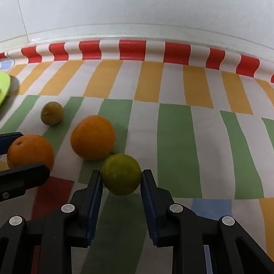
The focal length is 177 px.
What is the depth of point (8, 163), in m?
0.117
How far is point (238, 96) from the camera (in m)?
0.215
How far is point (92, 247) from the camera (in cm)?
10.8
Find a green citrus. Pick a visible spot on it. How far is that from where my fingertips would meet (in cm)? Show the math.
Where the fingertips would meet: at (122, 176), depth ≈ 12.9 cm
Green citrus: at (121, 174), depth ≈ 10.8 cm
Ahead = object depth − fingertip depth = 10.8 − 12.9 = -2.1 cm
Right of the fingertips ≈ -0.1 cm
Down from the fingertips ≈ -0.7 cm
Total distance = √(ahead² + right² + down²) = √((-2.1)² + (-0.1)² + (-0.7)²) = 2.2 cm
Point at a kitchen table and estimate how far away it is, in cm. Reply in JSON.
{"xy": [175, 131], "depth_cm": 17.9}
